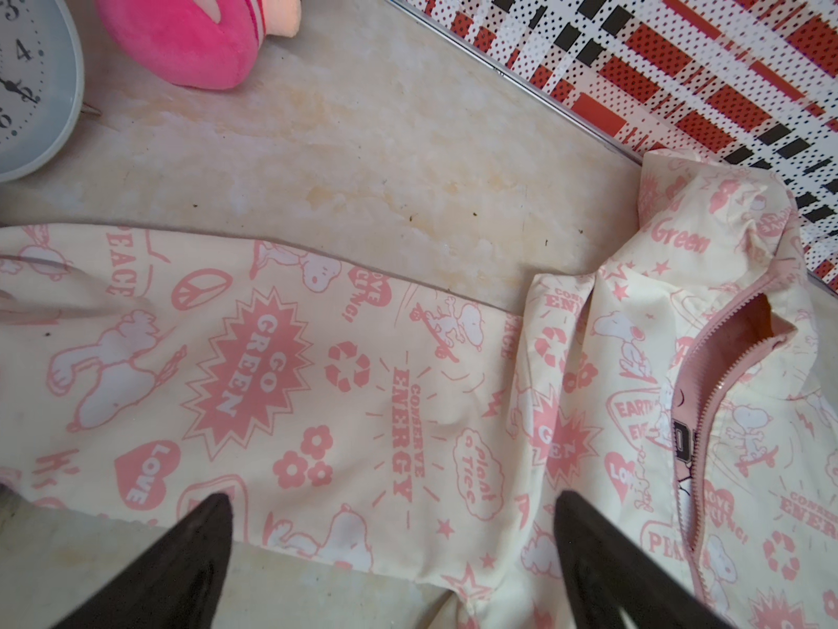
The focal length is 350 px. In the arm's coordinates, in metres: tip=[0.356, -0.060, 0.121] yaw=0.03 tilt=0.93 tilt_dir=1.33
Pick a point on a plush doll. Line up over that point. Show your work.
Plush doll: at (195, 40)
Spot straight below the gripper: (326, 494)
Error right in the image ≈ -0.098 m
Error up in the image ≈ 0.227 m
Image right, in the arm's axes = (cos(yaw), sin(yaw)) = (cos(0.03), sin(0.03)) = (1.000, 0.030)
Image up, in the arm's axes = (-sin(yaw), cos(yaw)) = (-0.030, 1.000)
Move = error right × image right + error up × image up = -0.098 × (1.000, 0.030) + 0.227 × (-0.030, 1.000) = (-0.105, 0.224) m
Goal = tip + move = (0.356, -0.060) + (-0.105, 0.224) = (0.251, 0.164) m
Length of the move = √((-0.105)² + 0.224²) = 0.247 m
Lined up already (within 0.02 m)? 0.247 ≥ 0.02, so no
